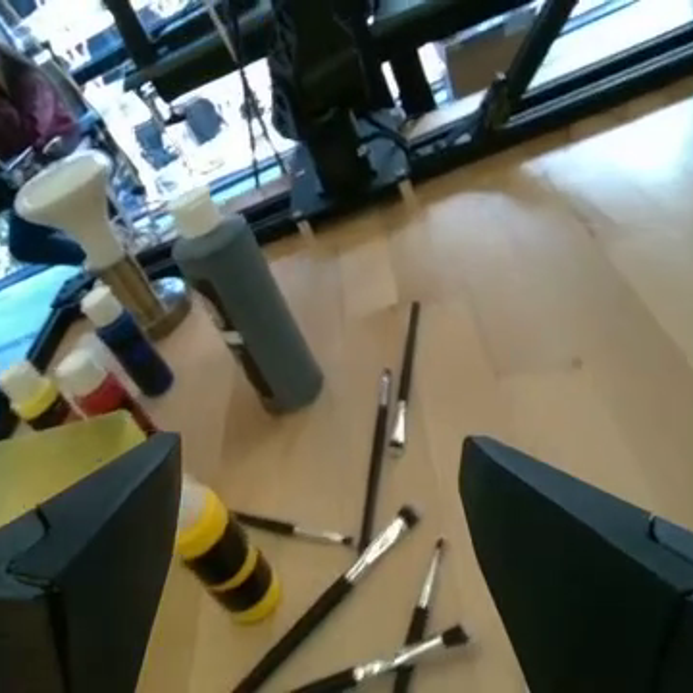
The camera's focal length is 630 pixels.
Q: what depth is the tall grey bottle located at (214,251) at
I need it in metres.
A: 0.367 metres, roughly.
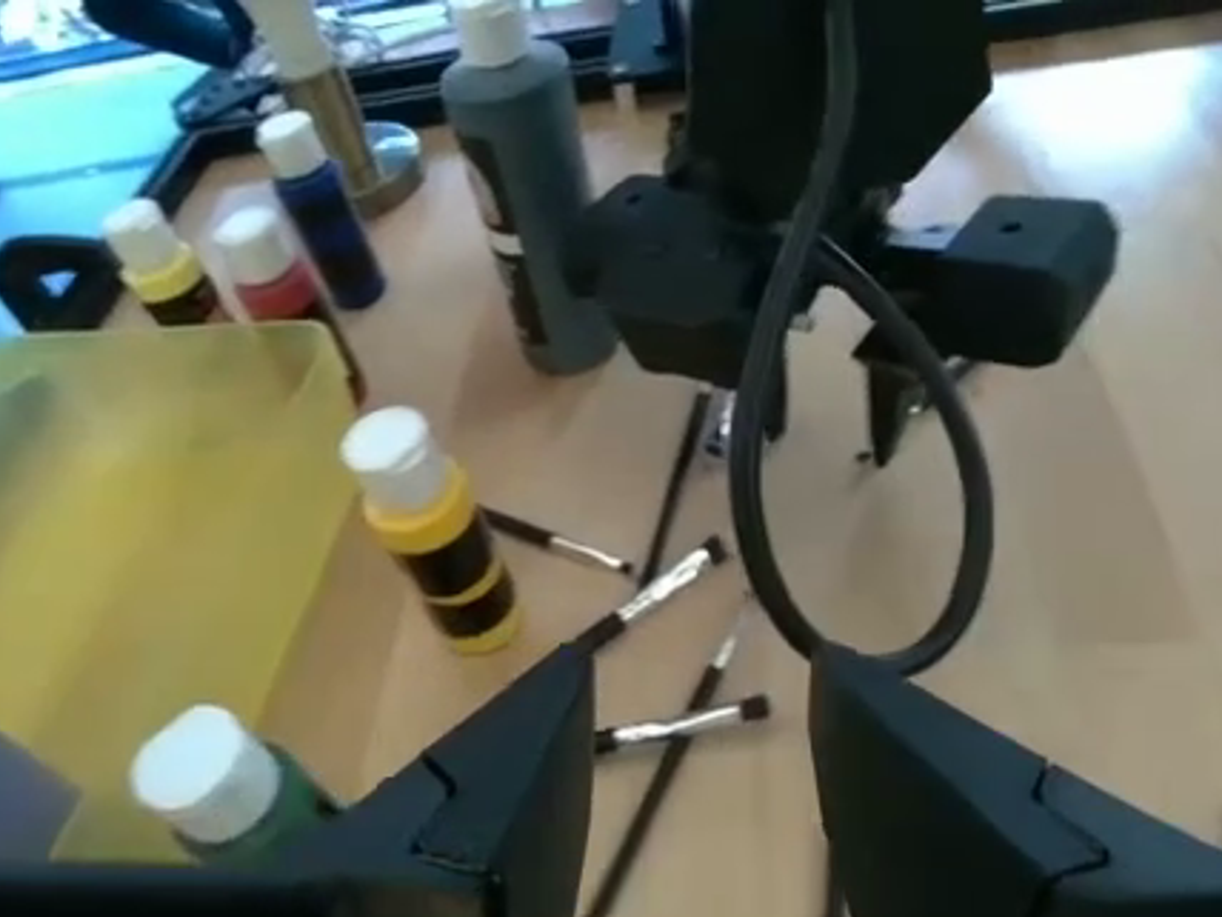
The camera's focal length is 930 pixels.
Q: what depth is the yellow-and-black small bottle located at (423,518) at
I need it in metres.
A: 0.290 metres, roughly.
